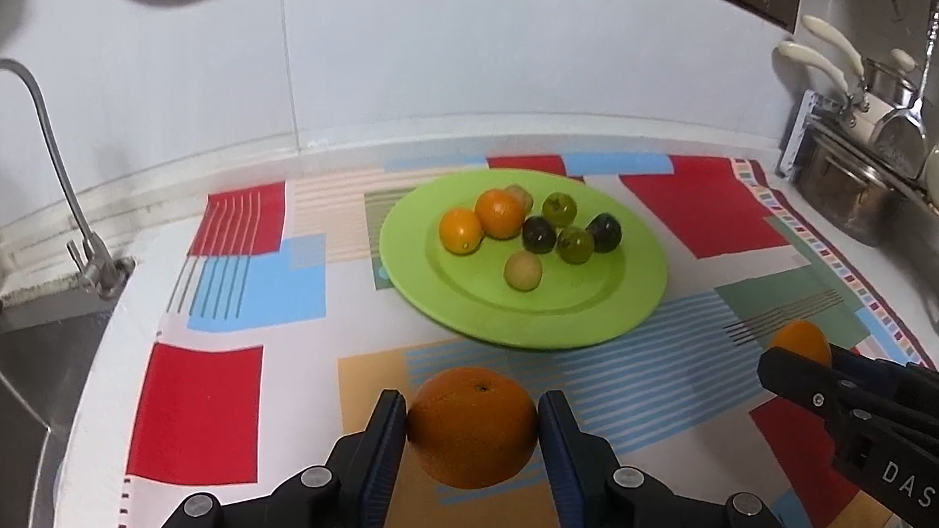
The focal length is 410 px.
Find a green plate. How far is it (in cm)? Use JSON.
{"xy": [581, 305], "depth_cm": 26.8}
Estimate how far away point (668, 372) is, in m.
0.237
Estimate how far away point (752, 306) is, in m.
0.287
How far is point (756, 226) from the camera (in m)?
0.387
